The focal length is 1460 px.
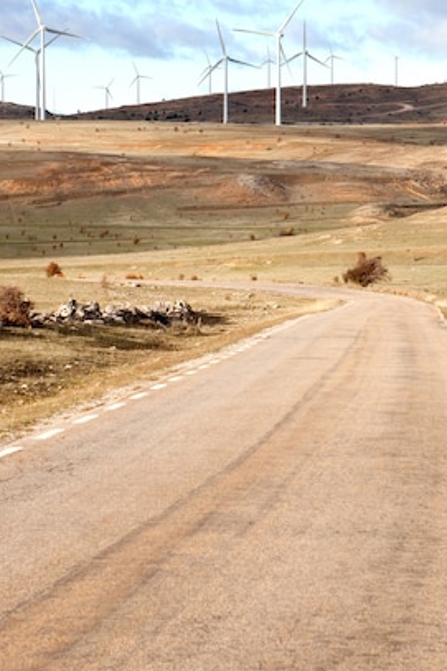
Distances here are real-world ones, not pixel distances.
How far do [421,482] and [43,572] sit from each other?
17.6 feet

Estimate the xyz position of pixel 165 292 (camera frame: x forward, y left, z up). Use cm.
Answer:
(6868, 271, 201)

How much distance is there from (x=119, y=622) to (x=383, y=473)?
6607mm

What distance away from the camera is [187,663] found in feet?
25.1

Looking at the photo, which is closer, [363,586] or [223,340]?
[363,586]

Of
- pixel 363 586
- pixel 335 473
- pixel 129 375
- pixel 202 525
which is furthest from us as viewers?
pixel 129 375

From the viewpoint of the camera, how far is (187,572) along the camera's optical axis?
9835 millimetres

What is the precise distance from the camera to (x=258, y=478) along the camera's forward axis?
14.2m

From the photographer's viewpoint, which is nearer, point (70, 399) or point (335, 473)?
point (335, 473)

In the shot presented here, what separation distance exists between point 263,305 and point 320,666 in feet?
180

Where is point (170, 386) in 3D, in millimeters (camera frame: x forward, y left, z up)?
(24959, 902, -875)

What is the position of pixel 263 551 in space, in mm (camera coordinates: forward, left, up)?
(10689, -291, -1587)

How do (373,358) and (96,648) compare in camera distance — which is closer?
(96,648)

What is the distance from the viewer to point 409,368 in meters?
28.8

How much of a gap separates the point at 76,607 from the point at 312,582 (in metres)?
1.67

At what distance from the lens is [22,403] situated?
959 inches

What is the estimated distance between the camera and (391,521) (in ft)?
39.3

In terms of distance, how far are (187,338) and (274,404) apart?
22.0m

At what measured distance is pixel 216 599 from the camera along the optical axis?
29.8 feet

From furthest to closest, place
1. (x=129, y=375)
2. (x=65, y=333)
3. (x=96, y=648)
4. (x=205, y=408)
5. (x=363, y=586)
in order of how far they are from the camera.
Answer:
(x=65, y=333) → (x=129, y=375) → (x=205, y=408) → (x=363, y=586) → (x=96, y=648)

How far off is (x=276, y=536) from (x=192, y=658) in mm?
3578

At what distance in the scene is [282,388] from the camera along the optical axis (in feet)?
78.7

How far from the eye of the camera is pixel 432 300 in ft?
228
